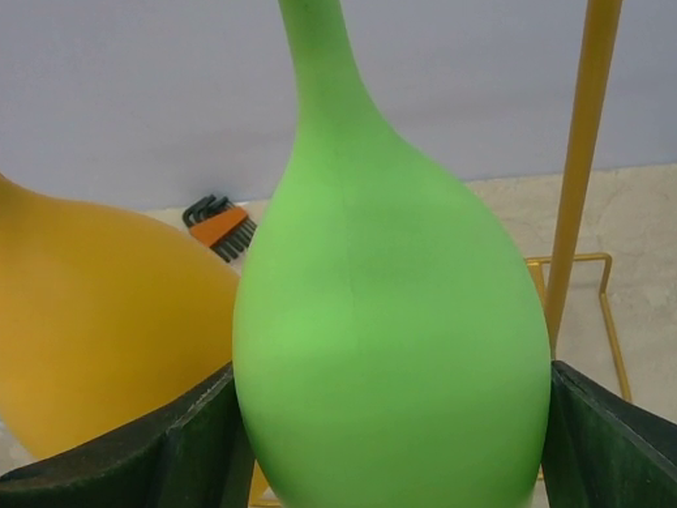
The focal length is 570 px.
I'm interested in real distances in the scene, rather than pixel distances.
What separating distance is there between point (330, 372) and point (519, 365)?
35 mm

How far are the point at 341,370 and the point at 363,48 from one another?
1.208ft

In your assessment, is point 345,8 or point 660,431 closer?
point 660,431

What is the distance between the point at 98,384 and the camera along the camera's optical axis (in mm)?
146

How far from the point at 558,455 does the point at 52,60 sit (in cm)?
46.9

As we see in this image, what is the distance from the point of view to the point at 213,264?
6.74 inches

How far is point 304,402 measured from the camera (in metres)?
0.099

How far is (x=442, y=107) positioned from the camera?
17.81 inches

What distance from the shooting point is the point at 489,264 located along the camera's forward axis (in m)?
0.100

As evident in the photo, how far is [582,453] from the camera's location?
9.6 cm

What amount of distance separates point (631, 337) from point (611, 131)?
0.593ft

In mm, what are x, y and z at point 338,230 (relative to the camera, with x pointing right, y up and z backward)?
(0, 4, -93)

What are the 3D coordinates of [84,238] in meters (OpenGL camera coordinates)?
(-0.061, 0.004, -0.146)

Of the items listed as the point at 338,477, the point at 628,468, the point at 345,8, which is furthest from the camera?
the point at 345,8

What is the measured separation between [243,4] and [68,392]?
33.2cm

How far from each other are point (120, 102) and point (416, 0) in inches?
9.88

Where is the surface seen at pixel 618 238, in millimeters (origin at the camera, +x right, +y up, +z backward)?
(228, 13, -436)

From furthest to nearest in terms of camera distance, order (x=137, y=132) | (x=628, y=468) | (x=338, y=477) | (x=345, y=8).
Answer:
(x=137, y=132), (x=345, y=8), (x=338, y=477), (x=628, y=468)

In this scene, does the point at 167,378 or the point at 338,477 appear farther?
the point at 167,378

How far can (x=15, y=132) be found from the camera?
0.512 metres

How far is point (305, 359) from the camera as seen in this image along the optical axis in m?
0.097

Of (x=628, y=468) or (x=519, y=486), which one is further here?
(x=519, y=486)

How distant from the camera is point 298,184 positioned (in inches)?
3.81
